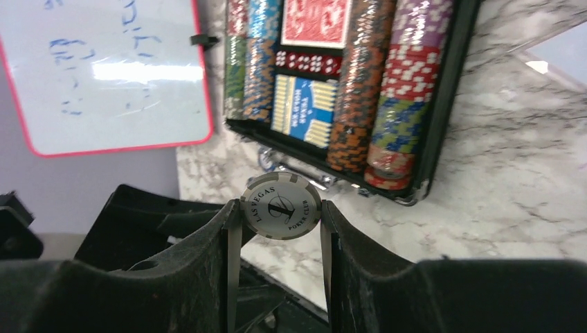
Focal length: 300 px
The spot at (383, 159) is how far from the camera?
Approx. 9.6 inches.
Looking at this photo, what's the depth of the spot at (32, 309)?
Approx. 1.2 inches.
I'd like to know which is nearer the camera: the spot at (112, 52) or the spot at (315, 150).
The spot at (315, 150).
Looking at this photo, what's the depth of the spot at (154, 106)?
Approx. 19.0 inches.
In the actual world, the spot at (315, 150) is how far from the spot at (112, 52)?
Approx. 14.6 inches.
Is the spot at (440, 246) or the spot at (96, 116) the nearer one?
The spot at (440, 246).
